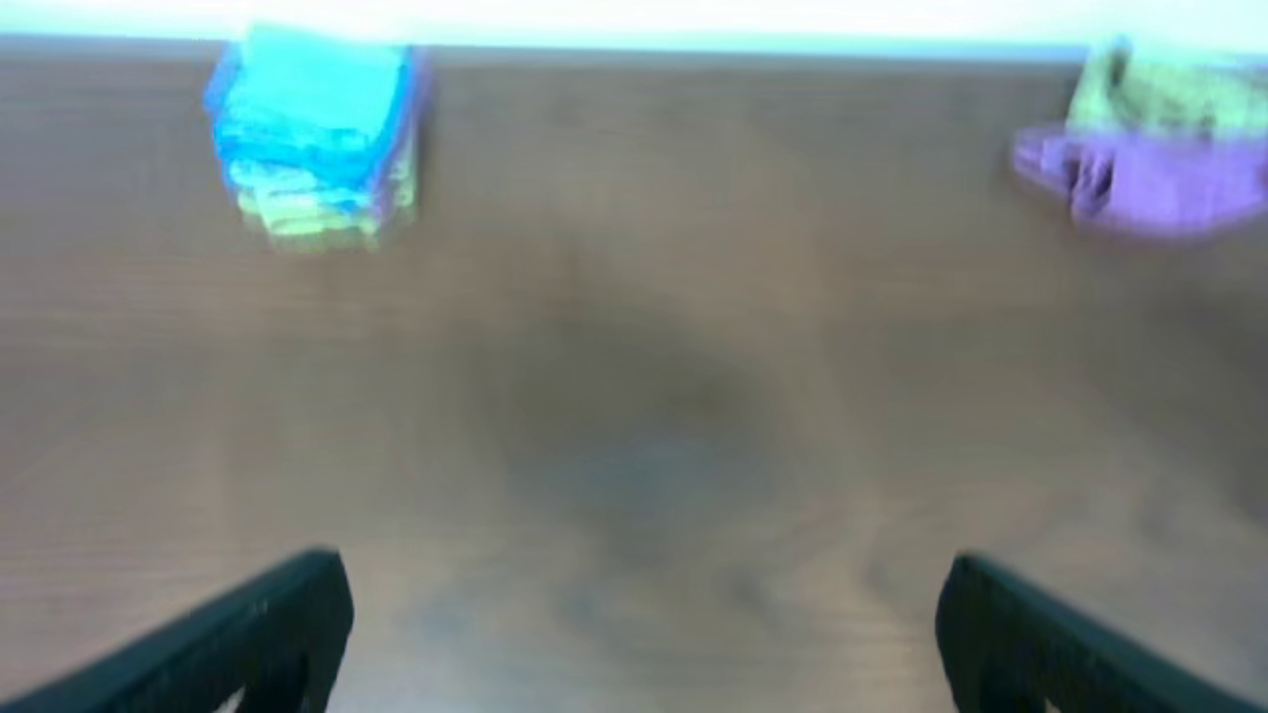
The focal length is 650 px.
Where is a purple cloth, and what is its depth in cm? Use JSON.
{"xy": [1163, 189], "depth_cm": 62.8}
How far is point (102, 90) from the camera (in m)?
0.586
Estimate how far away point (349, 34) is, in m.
0.653
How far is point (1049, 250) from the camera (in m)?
0.618
